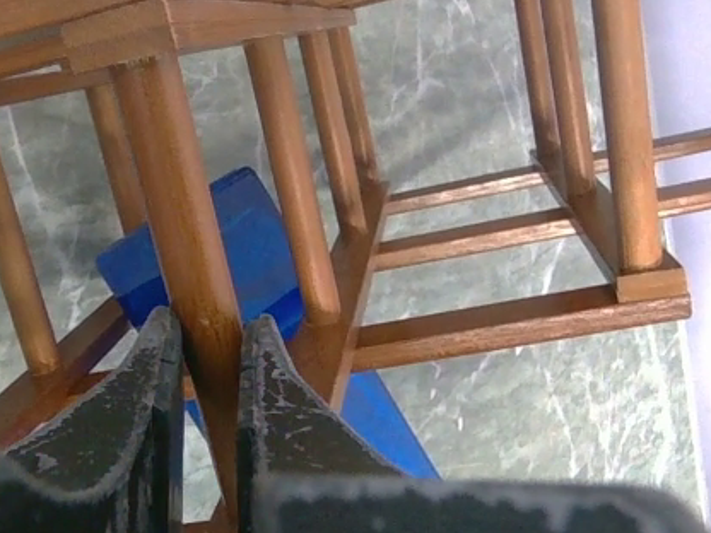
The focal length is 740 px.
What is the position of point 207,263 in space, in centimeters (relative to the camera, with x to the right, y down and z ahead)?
(-2.7, -0.1, 13.1)

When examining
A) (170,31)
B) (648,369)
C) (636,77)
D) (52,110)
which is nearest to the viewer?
(170,31)

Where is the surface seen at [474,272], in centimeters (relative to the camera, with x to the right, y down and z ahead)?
(7.9, 0.3, 52.1)

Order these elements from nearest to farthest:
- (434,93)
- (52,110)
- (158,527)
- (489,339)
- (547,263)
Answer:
(158,527) → (489,339) → (52,110) → (434,93) → (547,263)

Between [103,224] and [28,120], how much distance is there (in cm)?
6.4

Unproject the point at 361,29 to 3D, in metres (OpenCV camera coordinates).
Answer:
(0.003, -0.152, 0.472)

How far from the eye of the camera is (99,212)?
36.4 centimetres

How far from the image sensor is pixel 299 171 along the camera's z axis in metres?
0.217

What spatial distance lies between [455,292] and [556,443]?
0.145 meters

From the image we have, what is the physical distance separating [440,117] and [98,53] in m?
0.410

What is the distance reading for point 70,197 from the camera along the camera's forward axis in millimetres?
355

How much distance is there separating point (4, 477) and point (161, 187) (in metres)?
0.093

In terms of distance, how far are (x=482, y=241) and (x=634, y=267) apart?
5.07 inches

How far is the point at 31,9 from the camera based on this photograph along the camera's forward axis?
11.6 cm

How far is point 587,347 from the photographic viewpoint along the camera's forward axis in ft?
1.938

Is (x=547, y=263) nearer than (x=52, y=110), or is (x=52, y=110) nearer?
(x=52, y=110)

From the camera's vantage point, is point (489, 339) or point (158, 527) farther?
point (489, 339)

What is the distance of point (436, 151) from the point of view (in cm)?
50.6

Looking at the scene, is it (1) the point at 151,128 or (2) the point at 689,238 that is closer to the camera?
(1) the point at 151,128

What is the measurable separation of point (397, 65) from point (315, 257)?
296 millimetres

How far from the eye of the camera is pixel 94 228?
36.2 cm

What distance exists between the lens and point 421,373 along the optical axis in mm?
489

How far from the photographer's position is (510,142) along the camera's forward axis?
550 millimetres
